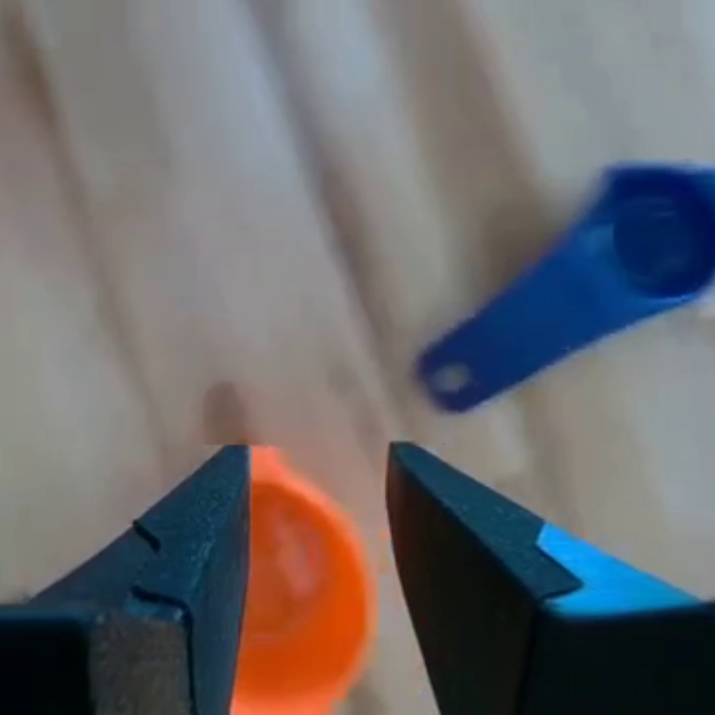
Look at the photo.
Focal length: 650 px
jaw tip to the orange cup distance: 137 millimetres.
